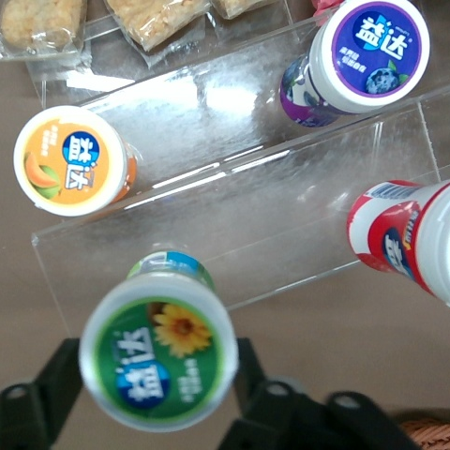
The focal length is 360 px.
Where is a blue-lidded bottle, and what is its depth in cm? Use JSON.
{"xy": [364, 56], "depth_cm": 17.5}
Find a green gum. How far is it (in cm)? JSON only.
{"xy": [157, 362], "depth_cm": 12.3}
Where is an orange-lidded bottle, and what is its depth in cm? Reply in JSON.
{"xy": [73, 160], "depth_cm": 17.7}
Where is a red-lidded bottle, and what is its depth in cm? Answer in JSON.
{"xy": [431, 242], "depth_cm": 13.1}
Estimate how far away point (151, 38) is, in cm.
29.3
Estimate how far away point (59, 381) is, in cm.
12.4
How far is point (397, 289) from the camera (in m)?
0.362
